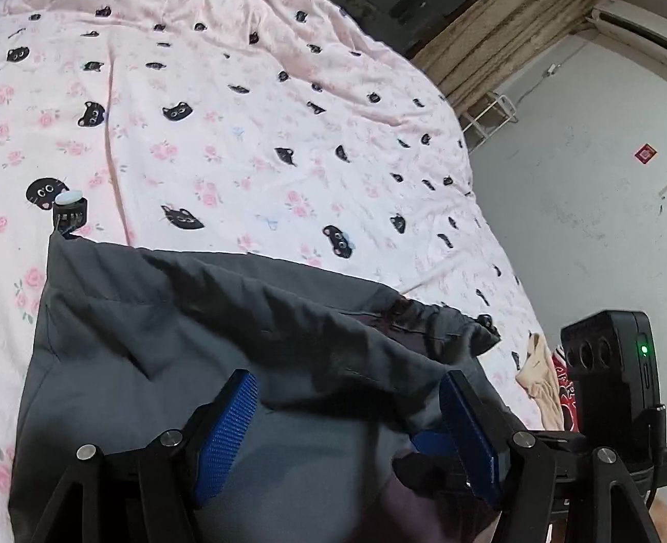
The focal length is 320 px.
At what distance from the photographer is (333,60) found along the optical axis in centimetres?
57.7

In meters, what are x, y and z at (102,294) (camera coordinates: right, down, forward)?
(-0.107, 0.008, 0.117)

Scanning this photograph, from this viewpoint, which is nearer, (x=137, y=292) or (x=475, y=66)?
(x=137, y=292)

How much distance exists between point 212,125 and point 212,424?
0.29m

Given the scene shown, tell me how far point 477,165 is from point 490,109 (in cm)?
39.9

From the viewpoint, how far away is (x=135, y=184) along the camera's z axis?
17.5 cm

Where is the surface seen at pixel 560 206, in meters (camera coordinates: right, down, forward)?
(1.144, -0.353, 1.284)

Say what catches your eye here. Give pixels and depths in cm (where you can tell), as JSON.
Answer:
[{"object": "pink bedsheet", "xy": [240, 116], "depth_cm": 31.5}, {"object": "white wall", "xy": [600, 213], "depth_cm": 108.5}, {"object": "air conditioner", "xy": [652, 38]}]

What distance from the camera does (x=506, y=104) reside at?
5.340ft

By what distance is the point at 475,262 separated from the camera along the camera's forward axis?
50.5 cm

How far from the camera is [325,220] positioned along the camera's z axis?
0.959ft

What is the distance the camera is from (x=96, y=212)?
0.15 m

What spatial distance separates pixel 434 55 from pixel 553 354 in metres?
1.86

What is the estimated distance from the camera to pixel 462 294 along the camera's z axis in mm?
405

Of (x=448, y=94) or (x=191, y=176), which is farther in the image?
(x=448, y=94)

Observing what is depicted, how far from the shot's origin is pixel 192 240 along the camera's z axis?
0.594 feet

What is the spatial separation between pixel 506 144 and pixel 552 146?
0.33 meters

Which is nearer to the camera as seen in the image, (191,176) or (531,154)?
(191,176)
